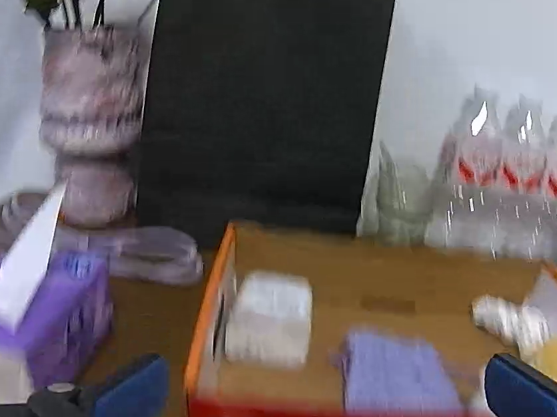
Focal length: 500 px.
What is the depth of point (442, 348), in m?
0.45
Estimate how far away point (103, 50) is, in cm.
48.4
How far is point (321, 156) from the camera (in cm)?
53.0
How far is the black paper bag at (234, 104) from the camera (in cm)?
53.5
